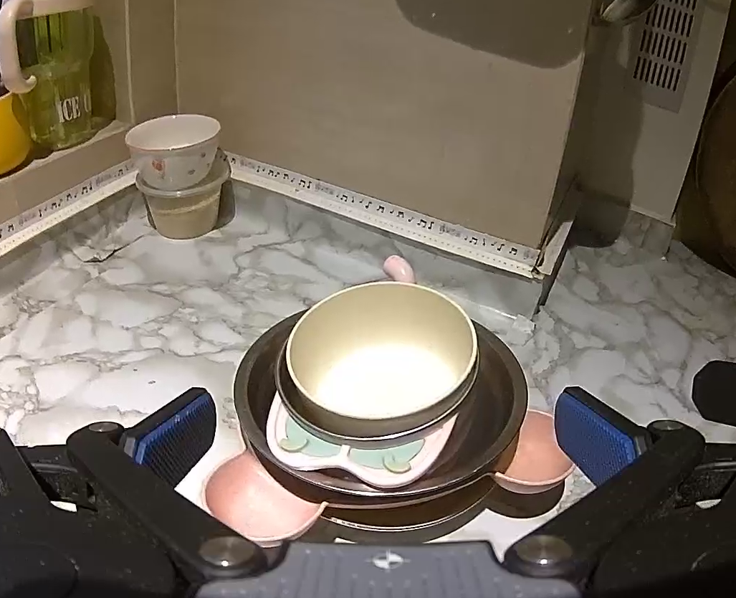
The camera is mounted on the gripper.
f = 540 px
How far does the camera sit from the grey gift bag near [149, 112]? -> I don't see the grey gift bag anywhere in the frame.
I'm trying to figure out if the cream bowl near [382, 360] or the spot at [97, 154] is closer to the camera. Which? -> The cream bowl near [382, 360]
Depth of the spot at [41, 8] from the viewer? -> 41.2 cm
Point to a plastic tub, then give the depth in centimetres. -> [184, 213], 59.8 cm
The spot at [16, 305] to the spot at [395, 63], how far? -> 46.9 cm
